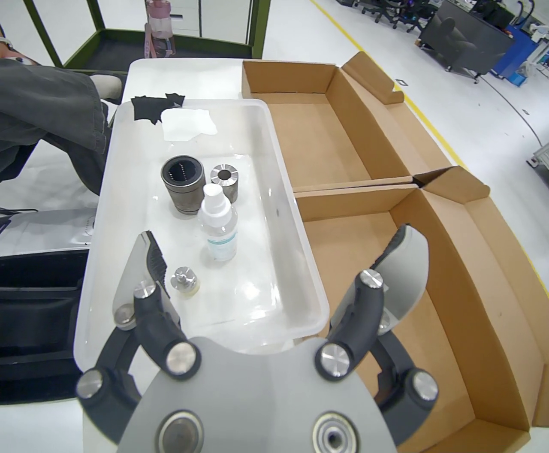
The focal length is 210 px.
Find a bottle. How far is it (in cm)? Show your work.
Position in the image: (218, 216)
Endpoints: (201, 222), (236, 222)
Span in the image = 236 - 201 = 35 px
True span ~ 3.4 cm
Distance from the camera = focal length * true span / span in the image = 210 * 3.4 / 35 = 20.4 cm
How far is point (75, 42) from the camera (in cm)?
154.7
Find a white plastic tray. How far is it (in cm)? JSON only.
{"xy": [266, 296], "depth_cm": 26.6}
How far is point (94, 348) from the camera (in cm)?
15.0
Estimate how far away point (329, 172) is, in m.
0.375
